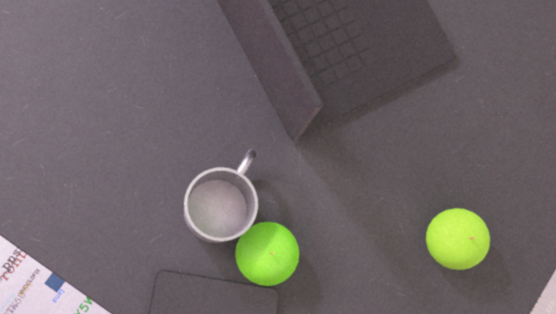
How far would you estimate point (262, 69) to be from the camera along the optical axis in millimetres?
713

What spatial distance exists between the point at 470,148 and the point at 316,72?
21.3 centimetres

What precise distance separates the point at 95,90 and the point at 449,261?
1.475 feet

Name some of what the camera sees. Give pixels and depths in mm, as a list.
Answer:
- mug [221, 202]: 743 mm

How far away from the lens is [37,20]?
74.7 cm

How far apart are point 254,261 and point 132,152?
19.3 centimetres

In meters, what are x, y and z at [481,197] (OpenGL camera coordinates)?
(0.249, -0.050, -0.796)

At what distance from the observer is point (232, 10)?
2.332ft

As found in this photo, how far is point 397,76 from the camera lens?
790mm

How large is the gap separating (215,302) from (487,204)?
35.2cm

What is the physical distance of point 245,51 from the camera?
767mm

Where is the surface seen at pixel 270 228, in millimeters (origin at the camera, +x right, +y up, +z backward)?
(-9, -77, -697)

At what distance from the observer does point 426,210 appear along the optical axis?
78.3cm

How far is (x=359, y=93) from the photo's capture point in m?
0.78

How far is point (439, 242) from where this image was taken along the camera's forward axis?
28.61 inches
